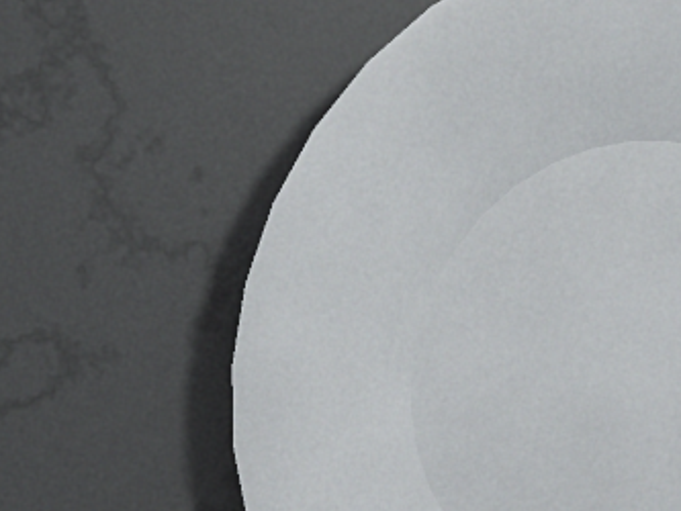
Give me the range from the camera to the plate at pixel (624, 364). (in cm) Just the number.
19.5
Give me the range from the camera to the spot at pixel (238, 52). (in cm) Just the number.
17.8
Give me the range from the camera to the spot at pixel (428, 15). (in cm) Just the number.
17.2
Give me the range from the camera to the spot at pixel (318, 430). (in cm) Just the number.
17.0
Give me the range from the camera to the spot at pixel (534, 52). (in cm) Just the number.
18.1
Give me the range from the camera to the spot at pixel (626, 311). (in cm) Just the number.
19.5
